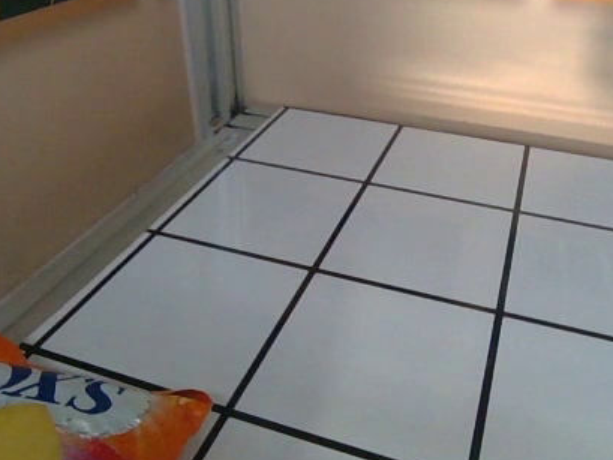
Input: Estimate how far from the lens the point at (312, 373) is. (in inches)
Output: 10.2in.
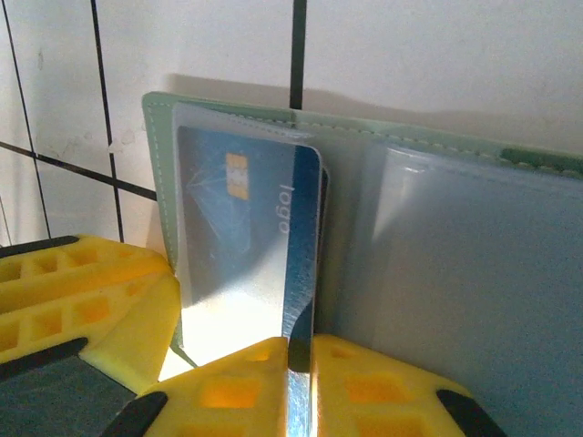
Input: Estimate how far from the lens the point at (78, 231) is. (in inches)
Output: 7.8in.
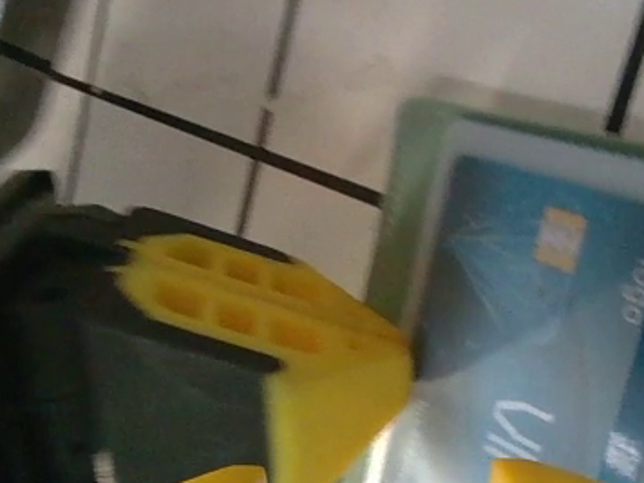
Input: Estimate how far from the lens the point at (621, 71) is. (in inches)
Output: 5.5in.
